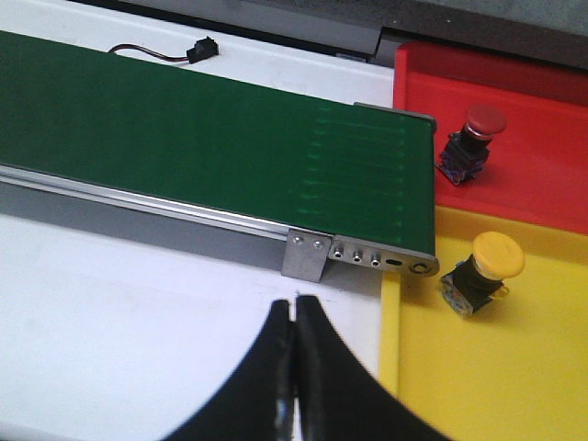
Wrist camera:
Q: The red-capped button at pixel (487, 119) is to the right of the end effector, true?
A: yes
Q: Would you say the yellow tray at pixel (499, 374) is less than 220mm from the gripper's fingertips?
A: no
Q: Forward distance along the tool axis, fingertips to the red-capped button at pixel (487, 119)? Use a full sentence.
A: The axial distance from the jaws to the red-capped button at pixel (487, 119) is 320mm.
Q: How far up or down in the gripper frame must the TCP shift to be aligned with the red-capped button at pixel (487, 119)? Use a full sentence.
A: The gripper-frame vertical offset from the gripper line to the red-capped button at pixel (487, 119) comes out to 2mm up.
